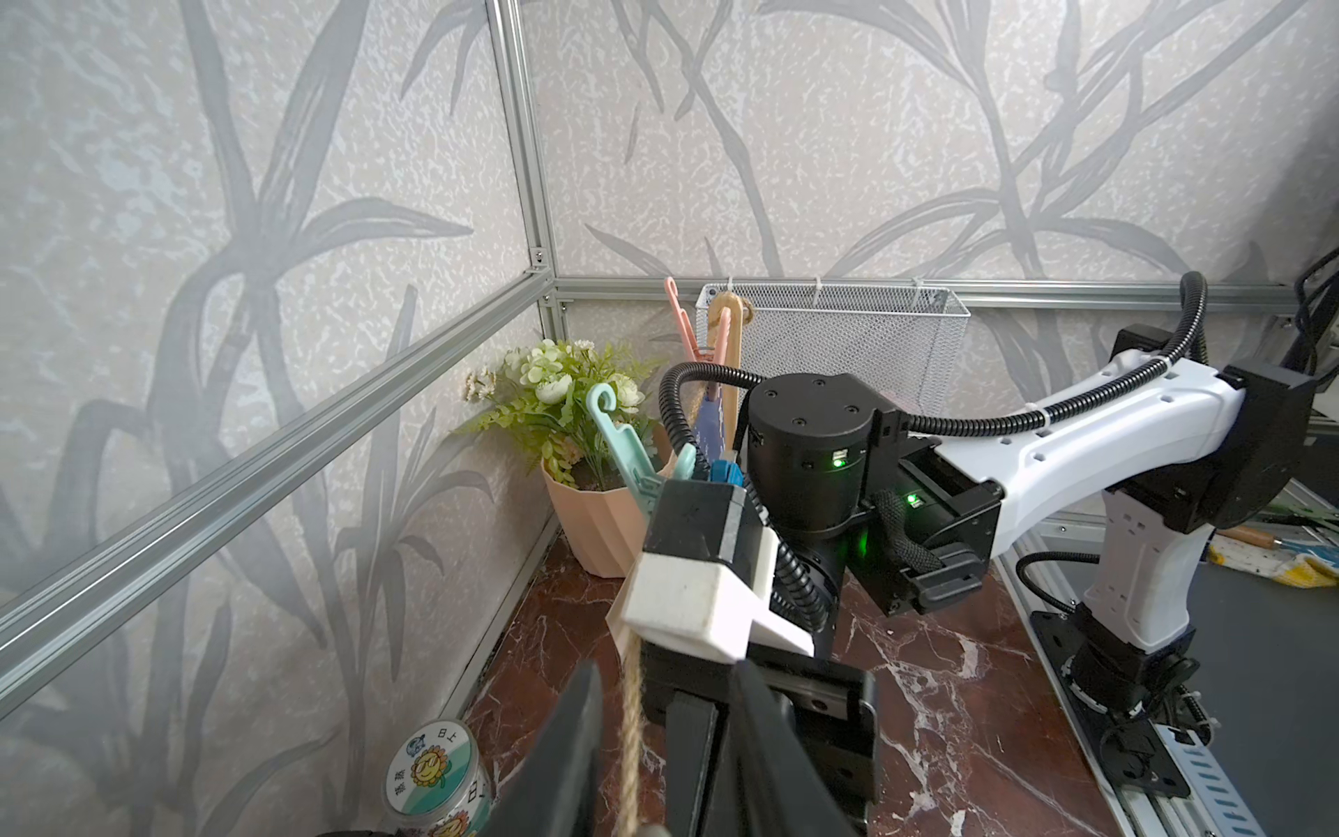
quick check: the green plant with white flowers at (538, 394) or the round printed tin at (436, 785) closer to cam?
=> the round printed tin
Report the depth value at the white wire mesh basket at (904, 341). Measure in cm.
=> 67.0 cm
